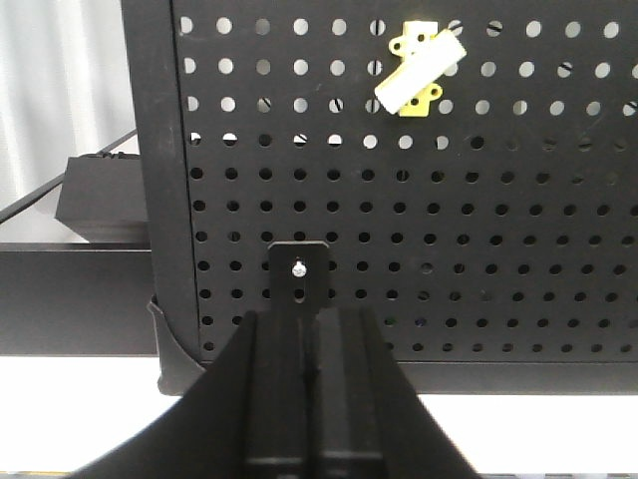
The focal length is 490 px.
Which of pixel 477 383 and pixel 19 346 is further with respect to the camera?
pixel 19 346

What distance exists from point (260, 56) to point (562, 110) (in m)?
0.132

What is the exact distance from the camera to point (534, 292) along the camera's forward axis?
0.812 ft

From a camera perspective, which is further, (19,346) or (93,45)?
(93,45)

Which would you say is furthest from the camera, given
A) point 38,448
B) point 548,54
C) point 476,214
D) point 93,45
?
point 93,45

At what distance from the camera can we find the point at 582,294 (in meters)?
0.250

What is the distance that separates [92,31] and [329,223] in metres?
0.818

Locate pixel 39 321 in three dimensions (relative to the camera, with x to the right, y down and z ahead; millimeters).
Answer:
(-157, 61, 290)

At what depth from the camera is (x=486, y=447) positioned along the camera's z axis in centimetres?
25.7

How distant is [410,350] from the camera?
26.0 cm

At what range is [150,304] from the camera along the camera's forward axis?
25.0 centimetres

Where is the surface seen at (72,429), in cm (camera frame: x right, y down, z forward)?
(-12.3, 11.1, 25.9)

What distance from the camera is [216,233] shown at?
235mm

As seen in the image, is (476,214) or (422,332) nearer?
(476,214)

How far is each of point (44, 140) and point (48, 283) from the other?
2.569 ft

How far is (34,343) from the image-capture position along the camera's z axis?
295mm

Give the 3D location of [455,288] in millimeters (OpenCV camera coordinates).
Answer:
(74, 35, 247)

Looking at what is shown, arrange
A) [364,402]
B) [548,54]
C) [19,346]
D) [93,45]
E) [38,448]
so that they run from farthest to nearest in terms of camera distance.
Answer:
[93,45]
[19,346]
[38,448]
[548,54]
[364,402]

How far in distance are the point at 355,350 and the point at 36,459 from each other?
0.786ft

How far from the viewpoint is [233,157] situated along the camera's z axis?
22.1cm

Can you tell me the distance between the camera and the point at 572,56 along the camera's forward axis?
0.206 meters

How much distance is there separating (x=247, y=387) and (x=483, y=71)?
0.179 metres
